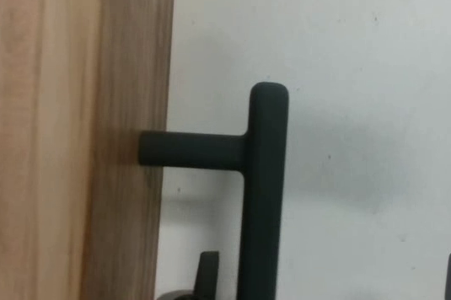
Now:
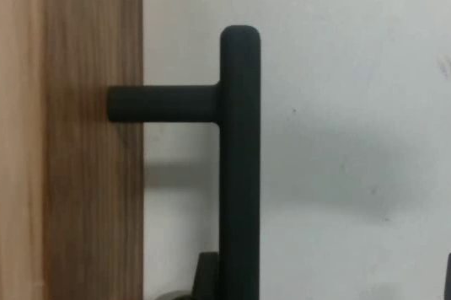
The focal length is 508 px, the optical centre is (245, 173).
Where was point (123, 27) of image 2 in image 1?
[155, 69]
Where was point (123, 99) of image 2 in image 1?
[156, 143]
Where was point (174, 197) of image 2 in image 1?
[190, 233]
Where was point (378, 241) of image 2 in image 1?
[387, 288]
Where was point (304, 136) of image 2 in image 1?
[320, 180]
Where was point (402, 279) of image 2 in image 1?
out of view
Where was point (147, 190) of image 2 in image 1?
[163, 225]
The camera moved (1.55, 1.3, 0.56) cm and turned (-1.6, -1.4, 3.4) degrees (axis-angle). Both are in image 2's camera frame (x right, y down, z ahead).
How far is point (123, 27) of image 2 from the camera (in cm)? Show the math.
In image 1: (155, 69)
Lens distortion: small
Corrected for the turn = (155, 69) rotated by (1.6, 1.4, -3.4) degrees = (161, 60)
Shift in x = 161 - 123 = 38 px
Pixels from centre = 161 - 245 = -84 px
Depth = (focal length × move right - pixels from centre × move ahead) / shift = (508 × 1.55 - (-84) × 0.56) / 38 = (787.4 - (-47.04)) / 38 = 834.44 / 38 = 22.0 cm
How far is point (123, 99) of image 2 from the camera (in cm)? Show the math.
In image 1: (156, 143)
Lens distortion: small
Corrected for the turn = (156, 143) rotated by (1.6, 1.4, -3.4) degrees = (167, 134)
Shift in x = 167 - 123 = 44 px
Pixels from centre = 167 - 245 = -78 px
Depth = (focal length × move right - pixels from centre × move ahead) / shift = (508 × 1.55 - (-78) × 0.56) / 44 = (787.4 - (-43.68)) / 44 = 831.08 / 44 = 18.9 cm
